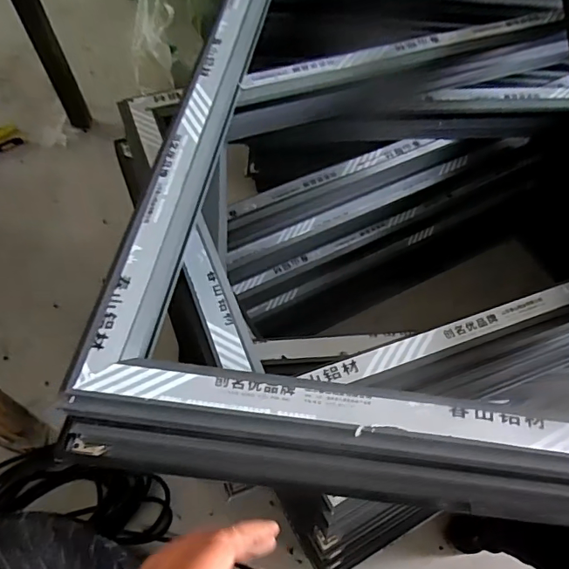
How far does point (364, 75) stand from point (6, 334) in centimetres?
94.5

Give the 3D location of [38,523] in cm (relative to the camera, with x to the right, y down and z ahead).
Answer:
(-22.9, 23.0, 46.0)

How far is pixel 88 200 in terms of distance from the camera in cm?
146.3

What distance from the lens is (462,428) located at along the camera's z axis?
33.3cm

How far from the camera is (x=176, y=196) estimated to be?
1.621ft

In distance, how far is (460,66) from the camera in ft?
2.697

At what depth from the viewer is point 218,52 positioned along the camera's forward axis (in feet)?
2.027

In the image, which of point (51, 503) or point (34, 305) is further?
point (34, 305)

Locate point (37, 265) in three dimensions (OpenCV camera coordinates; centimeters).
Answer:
(-59.4, -2.2, 133.4)

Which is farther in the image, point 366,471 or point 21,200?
point 21,200

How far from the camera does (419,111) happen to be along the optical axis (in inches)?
33.62

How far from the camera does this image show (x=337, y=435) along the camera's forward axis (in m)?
0.347

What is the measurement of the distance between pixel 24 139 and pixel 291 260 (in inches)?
38.15

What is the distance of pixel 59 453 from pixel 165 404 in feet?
0.415

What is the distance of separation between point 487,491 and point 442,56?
2.146 ft

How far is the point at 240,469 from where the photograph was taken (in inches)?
16.36

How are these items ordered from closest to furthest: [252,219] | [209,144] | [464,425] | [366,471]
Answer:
[464,425] < [366,471] < [209,144] < [252,219]

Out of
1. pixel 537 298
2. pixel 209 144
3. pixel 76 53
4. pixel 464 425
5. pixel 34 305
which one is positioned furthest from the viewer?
pixel 76 53

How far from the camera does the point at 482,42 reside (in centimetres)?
80.4

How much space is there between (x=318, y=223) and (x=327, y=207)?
0.034m

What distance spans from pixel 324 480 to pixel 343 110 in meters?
0.619

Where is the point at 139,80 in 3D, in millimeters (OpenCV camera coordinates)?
(-362, -505, 1491)

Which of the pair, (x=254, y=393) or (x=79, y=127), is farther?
(x=79, y=127)
